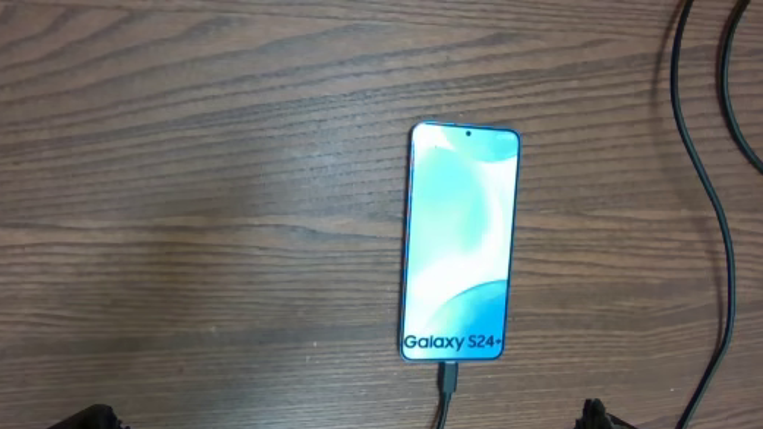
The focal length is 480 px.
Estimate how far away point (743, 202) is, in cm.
36.6
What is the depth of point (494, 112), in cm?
32.0
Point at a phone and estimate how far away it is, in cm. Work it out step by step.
Pixel: (464, 154)
Opposite edges: (451, 359), (467, 124)
Size in the image = sqrt((467 - 451)**2 + (359 - 124)**2) = 236 px
True size ~ 15.7 cm
Depth = focal length * true size / size in the image = 480 * 15.7 / 236 = 31.9 cm
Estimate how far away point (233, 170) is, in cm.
29.3
